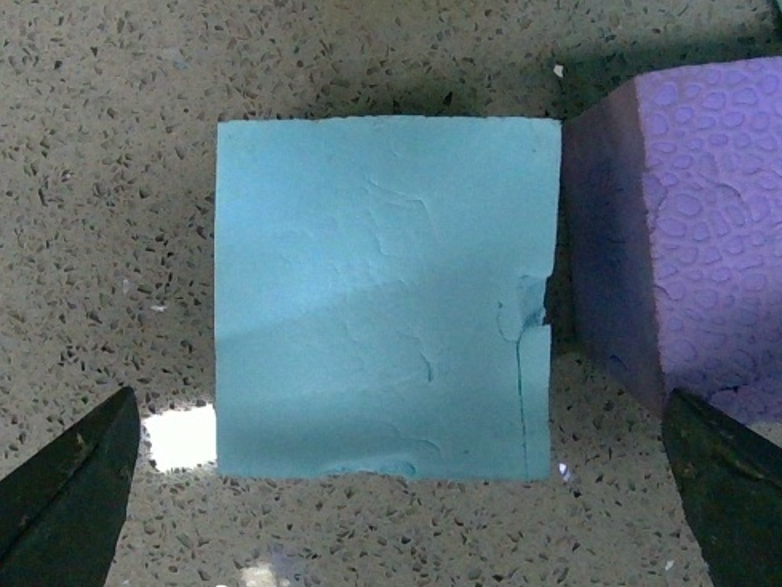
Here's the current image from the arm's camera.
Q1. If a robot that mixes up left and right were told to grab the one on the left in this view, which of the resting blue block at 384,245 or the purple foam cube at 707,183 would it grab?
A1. The purple foam cube

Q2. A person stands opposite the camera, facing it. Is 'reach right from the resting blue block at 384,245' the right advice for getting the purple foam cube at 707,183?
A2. No

